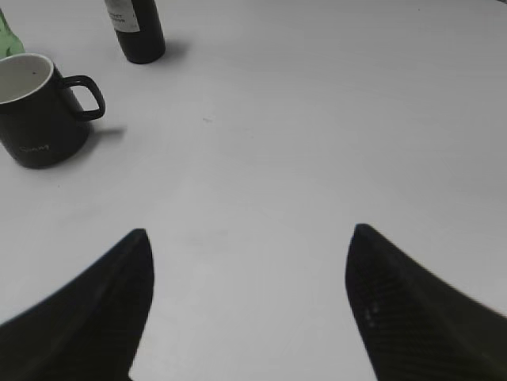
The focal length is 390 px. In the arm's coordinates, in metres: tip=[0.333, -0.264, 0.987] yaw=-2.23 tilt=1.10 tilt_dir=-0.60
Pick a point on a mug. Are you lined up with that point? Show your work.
Mug: pixel (44, 123)
Spot straight below the gripper: below the image
Offset right in the image ≈ -0.215 m
Offset up in the image ≈ 0.229 m
Image right, in the arm's axes = (cos(yaw), sin(yaw)) = (cos(-2.23), sin(-2.23)) = (-0.612, -0.790)
Image up, in the arm's axes = (-sin(yaw), cos(yaw)) = (0.790, -0.612)
Move = offset right × image right + offset up × image up = -0.215 × (-0.612, -0.790) + 0.229 × (0.790, -0.612) = (0.312, 0.030) m
New position = tip + move = (0.333, -0.264) + (0.312, 0.030) = (0.645, -0.234) m
Distance to move = √(0.312² + 0.030²) = 0.313 m
Lined up (within 0.02 m)? 0.313 ≥ 0.02, so no
